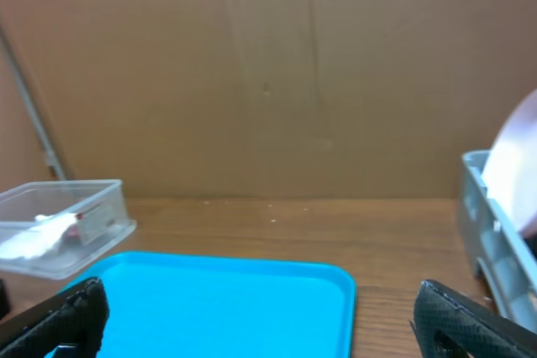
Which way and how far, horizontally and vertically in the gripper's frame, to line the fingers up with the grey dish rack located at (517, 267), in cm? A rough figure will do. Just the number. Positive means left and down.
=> [-21, 10]
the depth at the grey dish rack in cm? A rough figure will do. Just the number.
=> 26
